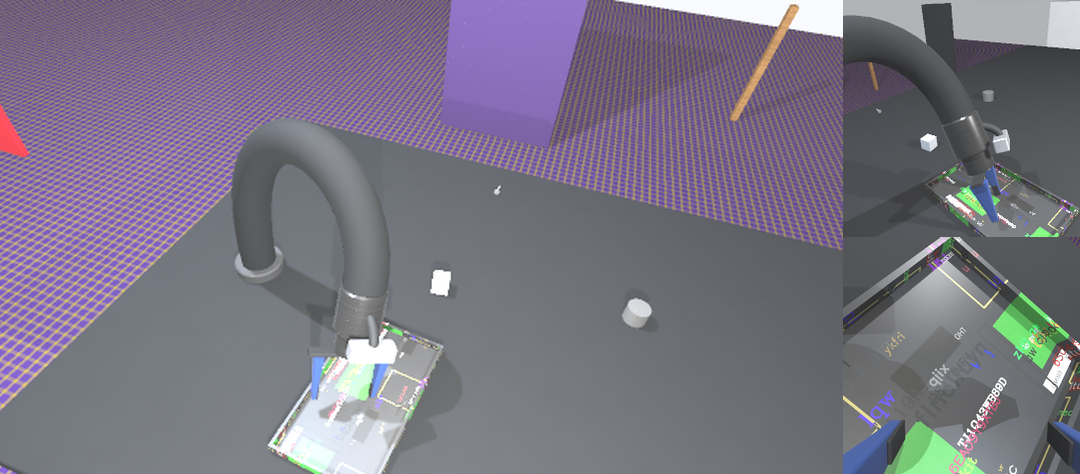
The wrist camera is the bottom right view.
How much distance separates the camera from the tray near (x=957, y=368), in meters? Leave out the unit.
0.127
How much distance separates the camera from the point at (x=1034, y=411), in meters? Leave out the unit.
0.135
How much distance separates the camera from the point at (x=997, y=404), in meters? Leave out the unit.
0.128
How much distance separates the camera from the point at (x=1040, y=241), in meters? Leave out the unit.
0.199
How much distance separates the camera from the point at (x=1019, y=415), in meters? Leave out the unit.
0.131
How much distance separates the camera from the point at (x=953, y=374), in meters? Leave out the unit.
0.125
